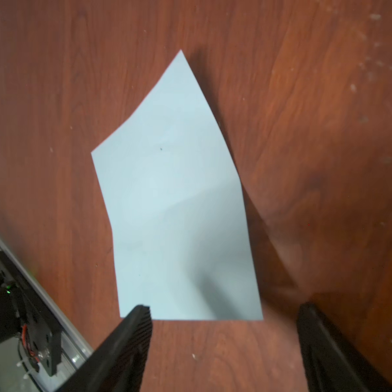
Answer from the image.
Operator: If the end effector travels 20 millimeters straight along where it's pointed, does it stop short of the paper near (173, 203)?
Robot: Yes.
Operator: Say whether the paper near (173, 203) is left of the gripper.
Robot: Yes.
